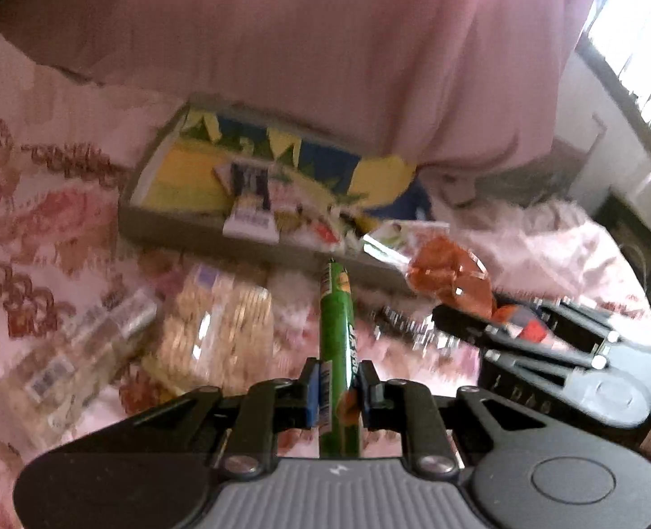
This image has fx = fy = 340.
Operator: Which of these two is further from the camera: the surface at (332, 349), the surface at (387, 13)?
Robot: surface at (387, 13)
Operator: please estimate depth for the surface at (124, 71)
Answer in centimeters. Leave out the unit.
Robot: 43.6
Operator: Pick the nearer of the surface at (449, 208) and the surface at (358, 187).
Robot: surface at (358, 187)
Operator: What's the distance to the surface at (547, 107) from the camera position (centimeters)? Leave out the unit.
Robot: 49.5
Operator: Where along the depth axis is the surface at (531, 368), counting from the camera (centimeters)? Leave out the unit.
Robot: 12.1
